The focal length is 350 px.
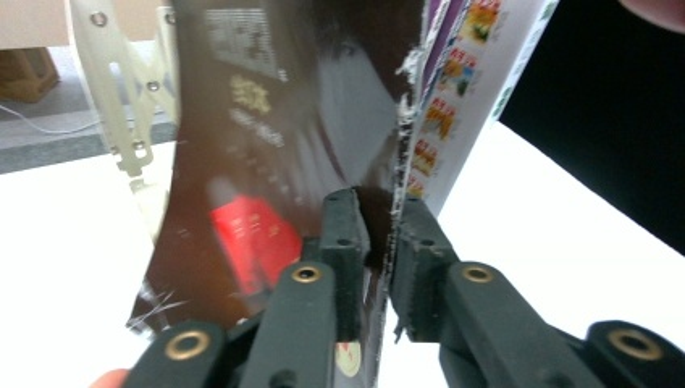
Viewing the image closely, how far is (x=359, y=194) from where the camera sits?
0.349ft

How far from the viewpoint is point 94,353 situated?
22.9 cm

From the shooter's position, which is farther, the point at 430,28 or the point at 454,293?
the point at 430,28

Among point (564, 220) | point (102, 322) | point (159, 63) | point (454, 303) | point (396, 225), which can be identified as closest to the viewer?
point (454, 303)

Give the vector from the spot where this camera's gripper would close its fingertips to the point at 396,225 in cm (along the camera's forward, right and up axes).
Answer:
(-2.5, 0.4, 0.0)

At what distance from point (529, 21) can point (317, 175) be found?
0.16 meters

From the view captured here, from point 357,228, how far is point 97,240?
294 millimetres

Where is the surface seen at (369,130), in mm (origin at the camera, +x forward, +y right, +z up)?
(92, 7, 17)

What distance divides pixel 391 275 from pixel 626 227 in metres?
0.43

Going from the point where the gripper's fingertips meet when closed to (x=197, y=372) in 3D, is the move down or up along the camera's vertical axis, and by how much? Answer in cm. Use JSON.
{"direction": "down", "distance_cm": 1.9}

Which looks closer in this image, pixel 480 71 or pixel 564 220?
pixel 480 71

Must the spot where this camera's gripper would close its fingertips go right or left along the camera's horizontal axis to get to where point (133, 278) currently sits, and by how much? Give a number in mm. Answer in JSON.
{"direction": "left", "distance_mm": 172}

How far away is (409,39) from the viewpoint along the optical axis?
2.88 inches

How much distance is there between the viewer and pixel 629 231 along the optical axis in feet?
1.28

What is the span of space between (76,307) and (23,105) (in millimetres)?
1734

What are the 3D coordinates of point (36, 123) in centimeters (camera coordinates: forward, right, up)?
(139.0, -122.3, 28.2)

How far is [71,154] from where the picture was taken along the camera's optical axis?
1.29 m

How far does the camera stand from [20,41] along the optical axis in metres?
1.15

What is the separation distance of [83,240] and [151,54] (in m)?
0.16

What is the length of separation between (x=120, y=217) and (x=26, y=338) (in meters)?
0.11

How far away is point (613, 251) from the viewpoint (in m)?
0.36

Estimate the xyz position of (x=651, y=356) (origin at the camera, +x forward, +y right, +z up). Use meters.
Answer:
(0.055, 0.049, -0.026)

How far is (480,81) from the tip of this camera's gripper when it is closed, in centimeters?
16.2

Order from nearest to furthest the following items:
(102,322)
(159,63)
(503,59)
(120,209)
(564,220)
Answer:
1. (503,59)
2. (102,322)
3. (159,63)
4. (120,209)
5. (564,220)

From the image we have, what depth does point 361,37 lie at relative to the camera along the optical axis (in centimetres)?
8.5

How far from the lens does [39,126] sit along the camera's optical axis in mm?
1382
